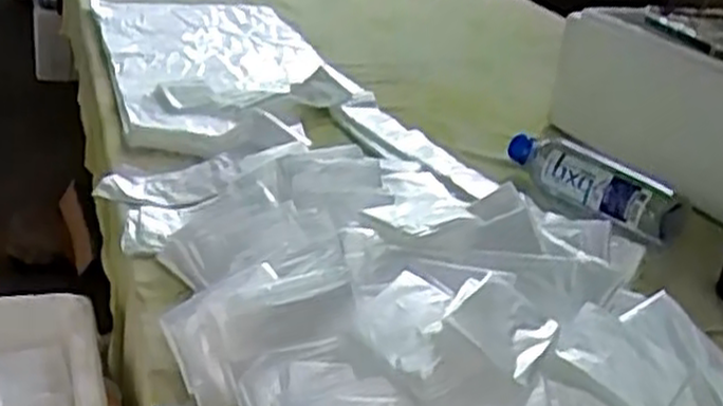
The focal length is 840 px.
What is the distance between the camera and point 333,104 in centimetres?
106.3

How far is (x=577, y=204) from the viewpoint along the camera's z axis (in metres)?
0.845

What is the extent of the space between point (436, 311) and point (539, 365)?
78 mm

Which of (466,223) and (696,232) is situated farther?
(696,232)

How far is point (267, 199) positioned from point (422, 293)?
190 millimetres

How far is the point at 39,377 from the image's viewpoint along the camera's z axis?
710mm

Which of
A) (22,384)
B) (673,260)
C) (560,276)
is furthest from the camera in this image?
(673,260)

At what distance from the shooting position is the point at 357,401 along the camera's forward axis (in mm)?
517

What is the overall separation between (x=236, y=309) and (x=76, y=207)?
57.30 inches

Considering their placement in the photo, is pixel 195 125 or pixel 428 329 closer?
pixel 428 329

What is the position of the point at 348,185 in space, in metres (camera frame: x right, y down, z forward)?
(-0.012, -0.015, 0.731)

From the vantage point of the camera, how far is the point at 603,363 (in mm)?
583

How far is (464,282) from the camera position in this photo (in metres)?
0.602

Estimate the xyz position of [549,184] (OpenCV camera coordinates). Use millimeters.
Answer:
(197, -19, 879)

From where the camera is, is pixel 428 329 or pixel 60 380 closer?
pixel 428 329

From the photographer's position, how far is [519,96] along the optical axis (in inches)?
63.19

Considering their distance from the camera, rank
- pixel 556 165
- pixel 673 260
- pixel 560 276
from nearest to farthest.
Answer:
1. pixel 560 276
2. pixel 673 260
3. pixel 556 165

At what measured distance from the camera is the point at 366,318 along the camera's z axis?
0.566 metres

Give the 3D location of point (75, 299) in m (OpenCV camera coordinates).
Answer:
(-0.259, 0.087, 0.755)

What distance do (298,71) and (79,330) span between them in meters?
0.590

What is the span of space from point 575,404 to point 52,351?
0.443 metres

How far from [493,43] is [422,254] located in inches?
35.57

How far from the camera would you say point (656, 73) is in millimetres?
889
